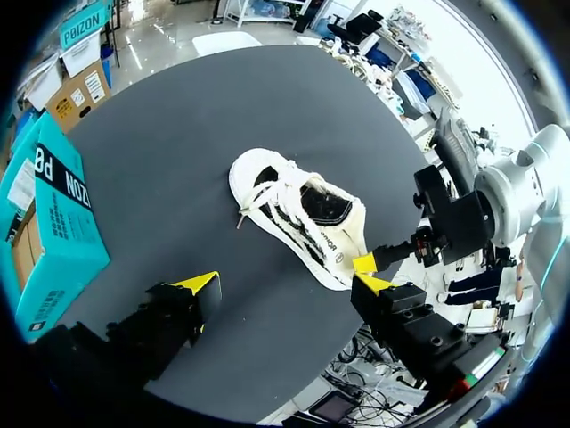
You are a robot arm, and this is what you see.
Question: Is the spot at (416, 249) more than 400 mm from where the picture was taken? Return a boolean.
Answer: false

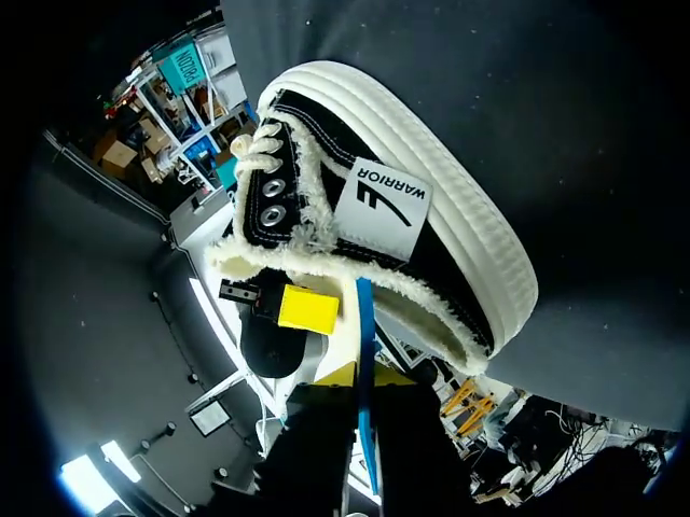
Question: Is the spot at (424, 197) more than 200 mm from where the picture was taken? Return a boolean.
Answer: false

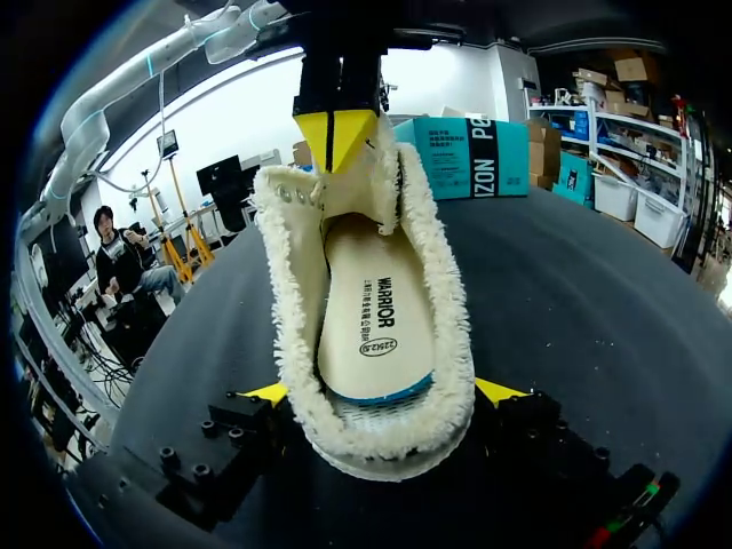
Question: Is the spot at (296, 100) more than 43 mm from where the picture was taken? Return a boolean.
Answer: true

